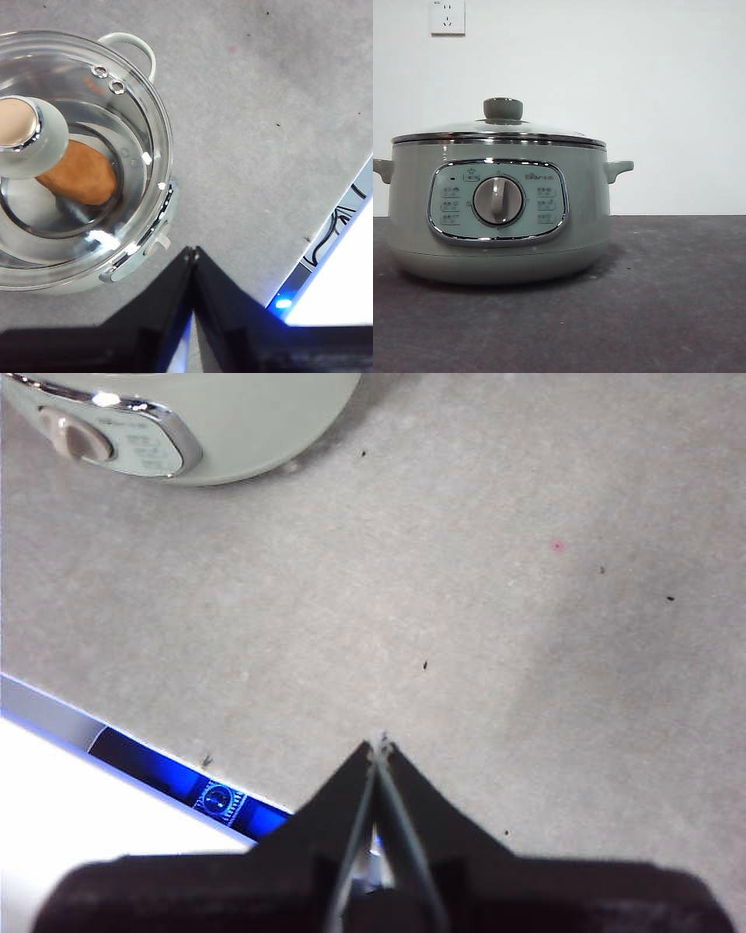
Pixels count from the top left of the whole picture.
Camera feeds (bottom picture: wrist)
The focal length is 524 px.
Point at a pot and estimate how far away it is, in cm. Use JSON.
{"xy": [234, 421], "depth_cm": 30.9}
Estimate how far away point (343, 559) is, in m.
0.385
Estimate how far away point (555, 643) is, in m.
0.380
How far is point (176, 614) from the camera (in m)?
0.374
